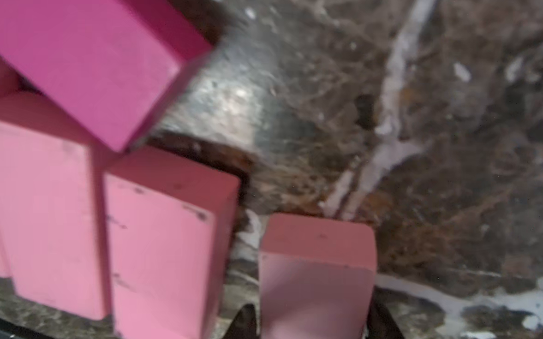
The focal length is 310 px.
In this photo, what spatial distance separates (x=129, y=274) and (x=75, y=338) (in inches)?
3.03

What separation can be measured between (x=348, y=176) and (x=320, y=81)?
2.5 centimetres

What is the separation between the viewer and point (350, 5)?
0.200ft

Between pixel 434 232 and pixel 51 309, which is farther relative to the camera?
pixel 51 309

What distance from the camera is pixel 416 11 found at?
59 millimetres

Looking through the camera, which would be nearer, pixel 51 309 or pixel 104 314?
pixel 104 314

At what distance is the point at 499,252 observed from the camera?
8.2 cm

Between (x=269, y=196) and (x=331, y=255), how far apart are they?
0.93 inches

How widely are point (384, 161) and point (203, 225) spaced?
4.7cm

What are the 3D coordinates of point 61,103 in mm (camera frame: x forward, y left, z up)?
(71, 44, 14)

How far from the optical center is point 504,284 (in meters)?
0.087

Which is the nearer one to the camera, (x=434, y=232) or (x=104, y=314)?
(x=434, y=232)

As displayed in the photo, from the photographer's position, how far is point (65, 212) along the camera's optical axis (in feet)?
0.288

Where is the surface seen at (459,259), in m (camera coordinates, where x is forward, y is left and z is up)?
(0.086, -0.055, -0.024)

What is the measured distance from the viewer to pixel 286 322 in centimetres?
8.8

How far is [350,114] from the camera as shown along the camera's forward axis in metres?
0.073

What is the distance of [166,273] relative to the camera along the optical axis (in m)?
0.091
